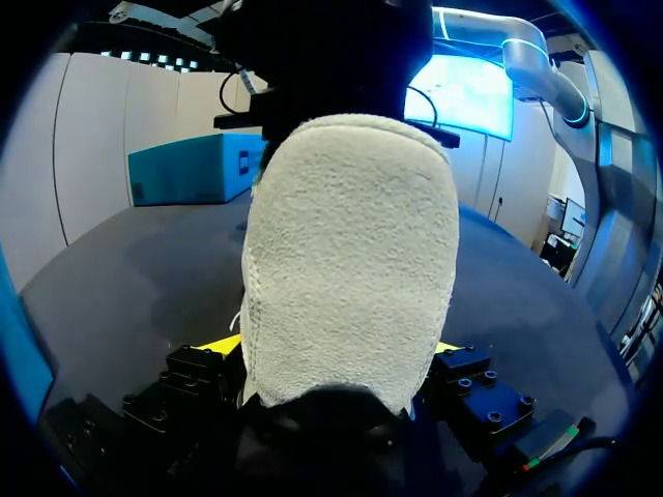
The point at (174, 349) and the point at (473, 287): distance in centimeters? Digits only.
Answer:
28.0
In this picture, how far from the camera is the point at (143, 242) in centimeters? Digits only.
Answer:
23.3
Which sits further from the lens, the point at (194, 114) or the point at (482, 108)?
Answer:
point at (194, 114)
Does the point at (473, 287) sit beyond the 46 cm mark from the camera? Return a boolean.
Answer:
False
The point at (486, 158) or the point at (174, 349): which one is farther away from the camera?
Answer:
point at (486, 158)
